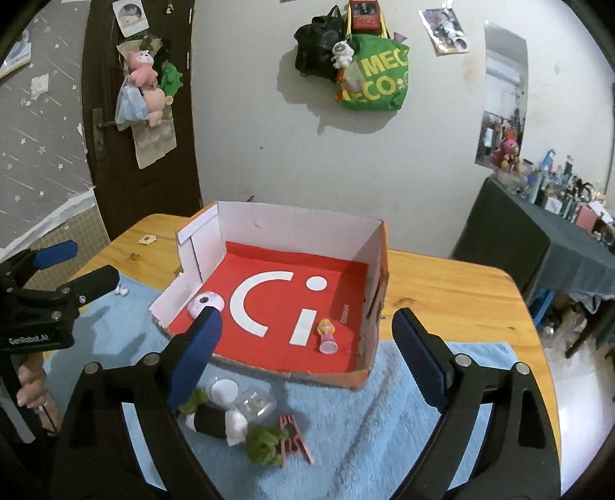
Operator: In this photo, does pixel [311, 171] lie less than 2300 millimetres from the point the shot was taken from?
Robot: Yep
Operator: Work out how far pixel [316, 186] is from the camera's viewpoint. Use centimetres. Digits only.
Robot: 135.9
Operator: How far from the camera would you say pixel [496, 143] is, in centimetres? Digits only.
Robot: 87.3
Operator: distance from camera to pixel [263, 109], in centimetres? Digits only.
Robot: 118.1
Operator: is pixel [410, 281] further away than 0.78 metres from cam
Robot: Nope
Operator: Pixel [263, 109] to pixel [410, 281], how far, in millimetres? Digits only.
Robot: 1231
